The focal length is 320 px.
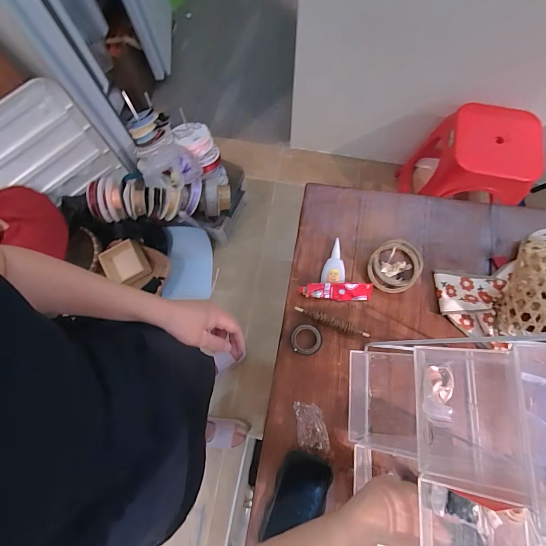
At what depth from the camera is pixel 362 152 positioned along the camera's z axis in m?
1.584

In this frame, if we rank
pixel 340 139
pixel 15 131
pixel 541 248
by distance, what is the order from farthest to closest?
1. pixel 340 139
2. pixel 15 131
3. pixel 541 248

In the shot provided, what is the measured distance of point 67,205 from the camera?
1.380 m

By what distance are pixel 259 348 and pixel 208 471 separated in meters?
0.511

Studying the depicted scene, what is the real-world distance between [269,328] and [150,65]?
156.5 cm

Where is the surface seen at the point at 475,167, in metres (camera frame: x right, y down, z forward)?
(0.675, -0.351, 1.072)

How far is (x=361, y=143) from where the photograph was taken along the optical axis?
1.526 meters

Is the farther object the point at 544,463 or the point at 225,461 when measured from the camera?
the point at 225,461

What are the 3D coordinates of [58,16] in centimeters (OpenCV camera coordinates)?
(-56.6, -67.6, 84.6)

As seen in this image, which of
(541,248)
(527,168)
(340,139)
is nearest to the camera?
(541,248)

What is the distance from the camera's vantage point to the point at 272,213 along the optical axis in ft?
5.224

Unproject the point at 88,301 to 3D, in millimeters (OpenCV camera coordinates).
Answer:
(-249, 39, 435)

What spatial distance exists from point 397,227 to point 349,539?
1.663 ft

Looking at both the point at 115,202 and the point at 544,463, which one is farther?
the point at 115,202

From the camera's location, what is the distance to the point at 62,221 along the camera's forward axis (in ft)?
4.388

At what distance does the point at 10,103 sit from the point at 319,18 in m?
1.097

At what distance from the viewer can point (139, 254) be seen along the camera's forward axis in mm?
1428

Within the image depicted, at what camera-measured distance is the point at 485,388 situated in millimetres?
426

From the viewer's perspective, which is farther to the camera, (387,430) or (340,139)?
(340,139)

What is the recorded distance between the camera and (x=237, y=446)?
126.4 cm

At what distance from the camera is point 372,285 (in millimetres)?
578

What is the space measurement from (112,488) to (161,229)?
1239 millimetres

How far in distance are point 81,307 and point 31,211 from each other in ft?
3.757
